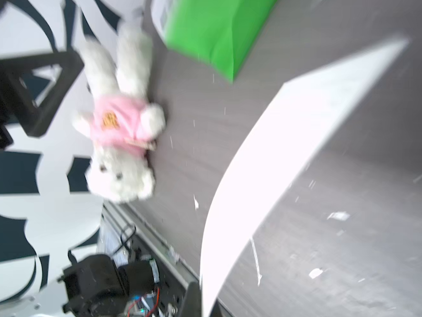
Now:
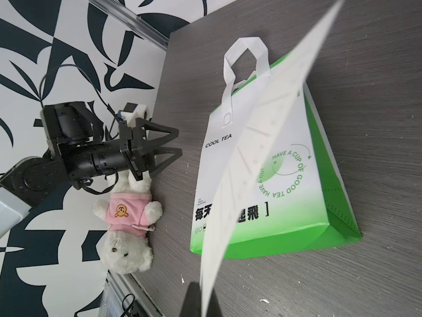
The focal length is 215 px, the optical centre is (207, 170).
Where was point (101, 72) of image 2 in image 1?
out of view
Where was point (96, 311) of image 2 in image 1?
[93, 247]
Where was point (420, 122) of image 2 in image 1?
out of view
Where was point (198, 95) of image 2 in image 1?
out of view
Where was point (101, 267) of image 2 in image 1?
[94, 201]
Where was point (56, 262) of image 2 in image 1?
[36, 192]
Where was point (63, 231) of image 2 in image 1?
[39, 155]
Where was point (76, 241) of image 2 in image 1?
[59, 168]
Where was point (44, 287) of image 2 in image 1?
[24, 221]
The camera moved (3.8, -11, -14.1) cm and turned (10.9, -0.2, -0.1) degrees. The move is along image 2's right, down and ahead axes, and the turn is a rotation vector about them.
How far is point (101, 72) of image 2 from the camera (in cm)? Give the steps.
In image 1: out of view, so can't triangulate
Depth by eye ≈ 64.9 cm
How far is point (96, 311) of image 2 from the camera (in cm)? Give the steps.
In image 1: (93, 247)
Lens distortion: small, but non-square pixels can throw off triangulation
Depth by eye ≈ 76.2 cm
